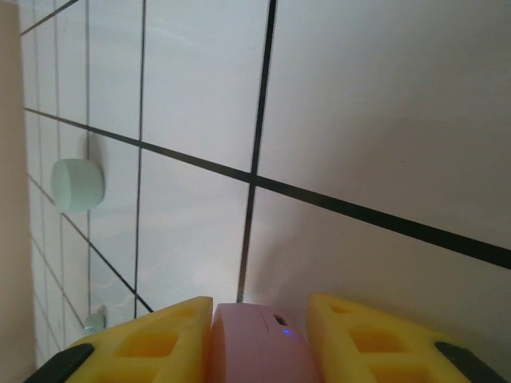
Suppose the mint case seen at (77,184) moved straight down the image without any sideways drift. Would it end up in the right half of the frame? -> no
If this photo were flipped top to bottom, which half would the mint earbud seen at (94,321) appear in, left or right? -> left
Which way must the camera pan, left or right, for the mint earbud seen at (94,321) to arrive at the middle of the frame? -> left
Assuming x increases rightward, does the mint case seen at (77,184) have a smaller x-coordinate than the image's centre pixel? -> yes
